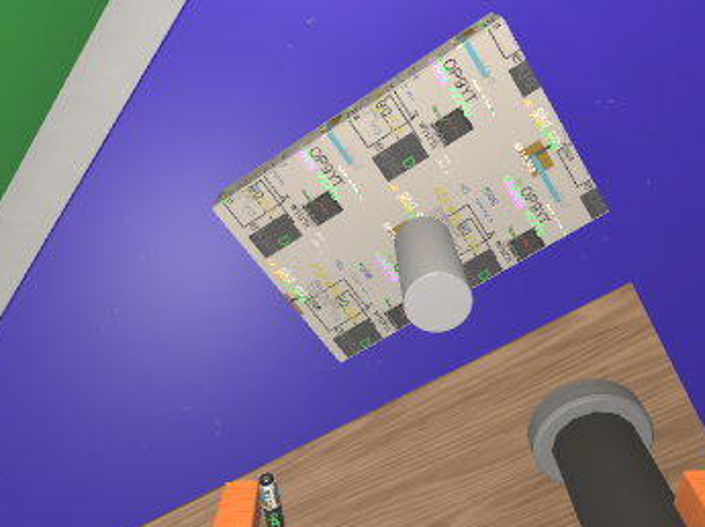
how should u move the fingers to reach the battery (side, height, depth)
Left by 8.9 centimetres, then down by 29.5 centimetres, then forward by 24.8 centimetres

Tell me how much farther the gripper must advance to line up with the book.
Roughly 24.2 centimetres

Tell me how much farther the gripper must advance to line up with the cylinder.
Roughly 16.9 centimetres

